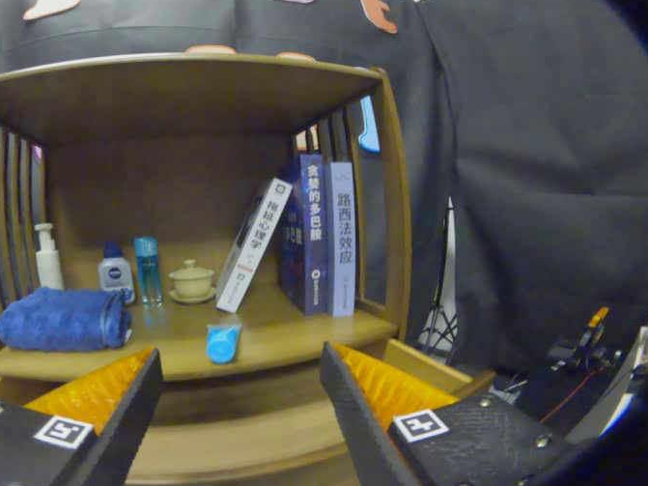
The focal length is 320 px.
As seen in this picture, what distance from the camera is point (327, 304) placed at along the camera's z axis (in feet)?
1.590

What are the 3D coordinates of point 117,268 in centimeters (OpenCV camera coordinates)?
(-36.5, 5.6, 47.8)

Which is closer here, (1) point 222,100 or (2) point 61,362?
(2) point 61,362

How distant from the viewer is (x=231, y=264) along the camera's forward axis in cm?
53.4

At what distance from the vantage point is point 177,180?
1.924ft

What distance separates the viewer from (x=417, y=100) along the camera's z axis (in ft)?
3.397

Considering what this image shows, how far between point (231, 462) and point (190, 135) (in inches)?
26.05

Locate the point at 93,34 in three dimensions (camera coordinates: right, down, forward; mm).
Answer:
(-550, -640, 479)

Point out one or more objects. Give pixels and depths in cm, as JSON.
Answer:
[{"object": "wooden cabinet", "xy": [178, 98], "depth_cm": 38.1}, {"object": "blue cap", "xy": [112, 251], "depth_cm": 47.6}, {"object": "countertop", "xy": [284, 334], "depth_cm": 40.8}, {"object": "saucer", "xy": [195, 300], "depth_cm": 51.9}]

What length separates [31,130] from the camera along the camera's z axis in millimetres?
333

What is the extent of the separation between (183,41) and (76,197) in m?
0.550

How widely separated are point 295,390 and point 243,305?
0.631 ft

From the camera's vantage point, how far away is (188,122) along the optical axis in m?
0.503

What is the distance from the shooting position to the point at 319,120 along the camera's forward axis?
1.891 feet

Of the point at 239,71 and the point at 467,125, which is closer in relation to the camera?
the point at 239,71

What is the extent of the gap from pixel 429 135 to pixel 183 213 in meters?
0.882

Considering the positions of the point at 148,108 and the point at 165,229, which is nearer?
the point at 148,108

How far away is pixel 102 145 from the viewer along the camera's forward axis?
19.67 inches
